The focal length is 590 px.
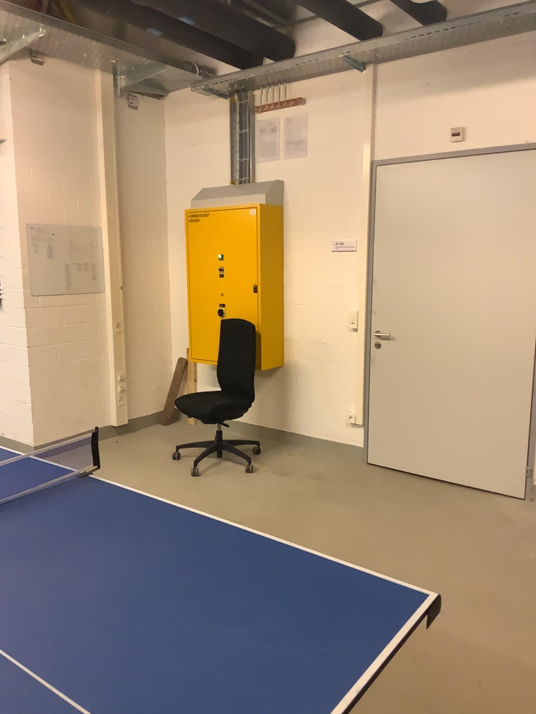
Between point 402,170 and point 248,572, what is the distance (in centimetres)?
329

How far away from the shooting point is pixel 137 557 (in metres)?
1.60

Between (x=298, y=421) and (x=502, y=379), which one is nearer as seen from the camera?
(x=502, y=379)

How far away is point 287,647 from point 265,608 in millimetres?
143

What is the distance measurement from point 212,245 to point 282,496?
212cm

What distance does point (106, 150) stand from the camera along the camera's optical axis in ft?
16.1

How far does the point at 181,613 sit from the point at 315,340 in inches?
137

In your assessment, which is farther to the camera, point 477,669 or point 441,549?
point 441,549

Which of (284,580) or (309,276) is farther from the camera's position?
(309,276)

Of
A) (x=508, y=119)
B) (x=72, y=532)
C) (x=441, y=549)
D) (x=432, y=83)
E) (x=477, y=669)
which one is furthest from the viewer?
(x=432, y=83)

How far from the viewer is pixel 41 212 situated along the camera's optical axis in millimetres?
4480

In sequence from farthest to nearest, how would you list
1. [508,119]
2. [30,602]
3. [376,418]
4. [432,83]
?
[376,418] → [432,83] → [508,119] → [30,602]

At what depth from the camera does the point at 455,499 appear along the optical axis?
12.7ft

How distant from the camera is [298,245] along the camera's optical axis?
4695 mm

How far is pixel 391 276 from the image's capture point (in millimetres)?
4246

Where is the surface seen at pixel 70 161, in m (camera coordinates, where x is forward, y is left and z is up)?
(4.66, 1.55, 1.47)

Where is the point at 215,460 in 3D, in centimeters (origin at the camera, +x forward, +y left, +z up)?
(455, 40, -85)

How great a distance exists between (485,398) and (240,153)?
2743 millimetres

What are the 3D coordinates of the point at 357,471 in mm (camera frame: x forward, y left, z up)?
(4348, -664, -897)

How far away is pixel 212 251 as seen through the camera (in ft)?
15.9

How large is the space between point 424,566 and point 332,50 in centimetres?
350

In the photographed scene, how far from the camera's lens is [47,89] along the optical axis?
446cm

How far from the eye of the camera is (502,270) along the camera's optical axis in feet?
12.3
